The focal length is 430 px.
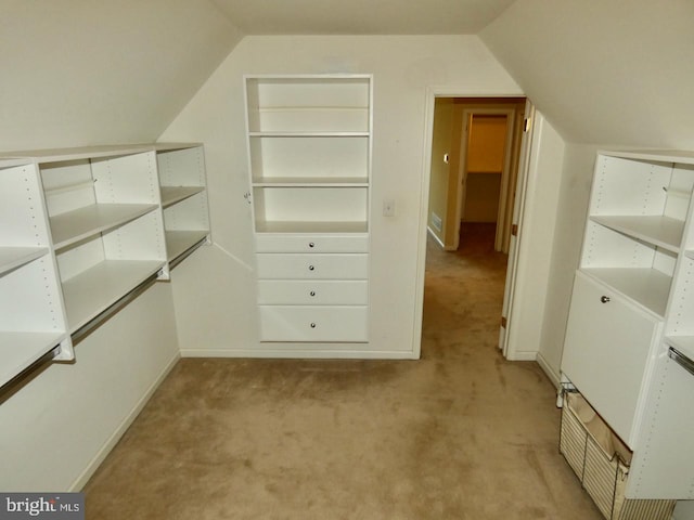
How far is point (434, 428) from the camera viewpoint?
262 centimetres

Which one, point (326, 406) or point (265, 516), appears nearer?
point (265, 516)

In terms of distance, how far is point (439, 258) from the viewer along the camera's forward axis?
19.8 ft

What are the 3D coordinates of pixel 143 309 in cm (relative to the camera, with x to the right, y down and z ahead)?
(-134, 33, 286)

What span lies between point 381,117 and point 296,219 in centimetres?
94

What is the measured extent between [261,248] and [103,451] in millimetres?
1451

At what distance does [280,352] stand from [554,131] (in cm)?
254

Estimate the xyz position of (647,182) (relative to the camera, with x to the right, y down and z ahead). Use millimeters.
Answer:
(1442, -372, 2076)

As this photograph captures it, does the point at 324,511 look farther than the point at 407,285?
No

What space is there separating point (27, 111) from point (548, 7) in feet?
6.79

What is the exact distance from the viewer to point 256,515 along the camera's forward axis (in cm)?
202

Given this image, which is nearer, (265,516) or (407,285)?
(265,516)

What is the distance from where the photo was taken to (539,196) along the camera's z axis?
10.0 feet

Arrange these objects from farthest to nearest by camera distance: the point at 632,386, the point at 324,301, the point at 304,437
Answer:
the point at 324,301 > the point at 304,437 > the point at 632,386

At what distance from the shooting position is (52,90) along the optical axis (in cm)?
159

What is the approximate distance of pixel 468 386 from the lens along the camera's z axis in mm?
3062

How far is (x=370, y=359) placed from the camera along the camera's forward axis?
3.41 m

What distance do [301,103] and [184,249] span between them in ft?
4.18

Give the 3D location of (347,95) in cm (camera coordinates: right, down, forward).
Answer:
(0, -113, 299)

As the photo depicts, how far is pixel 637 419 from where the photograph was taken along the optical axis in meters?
1.73

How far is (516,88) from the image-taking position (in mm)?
2830

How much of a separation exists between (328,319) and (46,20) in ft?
7.30

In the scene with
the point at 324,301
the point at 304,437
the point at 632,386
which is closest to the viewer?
the point at 632,386
